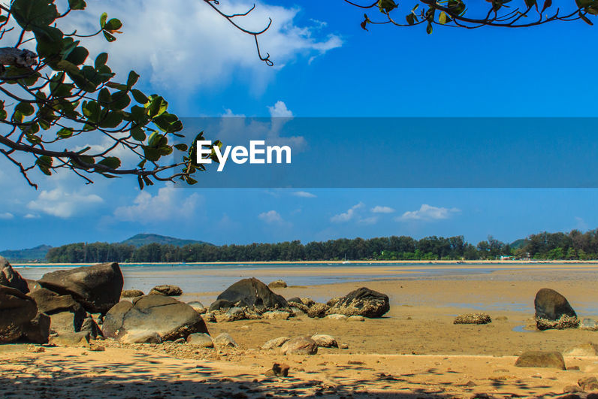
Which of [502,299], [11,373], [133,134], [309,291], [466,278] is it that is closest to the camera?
[133,134]

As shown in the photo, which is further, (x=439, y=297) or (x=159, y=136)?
(x=439, y=297)

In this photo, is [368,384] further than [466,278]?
No

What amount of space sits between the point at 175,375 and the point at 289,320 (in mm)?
7830

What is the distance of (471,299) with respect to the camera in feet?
64.7

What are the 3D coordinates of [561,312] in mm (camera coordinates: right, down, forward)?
(5560, 2375, 11504)

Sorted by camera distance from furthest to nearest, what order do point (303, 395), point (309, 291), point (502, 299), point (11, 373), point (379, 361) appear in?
point (309, 291) > point (502, 299) > point (379, 361) > point (11, 373) > point (303, 395)

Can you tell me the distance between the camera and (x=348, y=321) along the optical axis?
13737 mm

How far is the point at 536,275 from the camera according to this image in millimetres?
38548

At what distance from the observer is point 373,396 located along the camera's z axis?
5256mm

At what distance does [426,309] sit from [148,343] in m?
9.71

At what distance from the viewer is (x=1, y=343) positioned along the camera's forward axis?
8.00m

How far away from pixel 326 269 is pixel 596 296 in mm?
46387

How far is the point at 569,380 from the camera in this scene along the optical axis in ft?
19.7

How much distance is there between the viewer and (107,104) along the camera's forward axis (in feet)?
10.6

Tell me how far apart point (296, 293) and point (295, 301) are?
774cm

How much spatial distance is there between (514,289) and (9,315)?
70.9ft

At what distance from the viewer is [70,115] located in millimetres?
3366

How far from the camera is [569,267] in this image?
185 ft

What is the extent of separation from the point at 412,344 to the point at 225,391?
5.27 m

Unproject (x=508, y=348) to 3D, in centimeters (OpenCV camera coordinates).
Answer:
(358, 251, 937)

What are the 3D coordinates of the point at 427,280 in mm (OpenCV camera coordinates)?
(7832, 4842, 33054)

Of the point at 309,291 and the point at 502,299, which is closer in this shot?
the point at 502,299
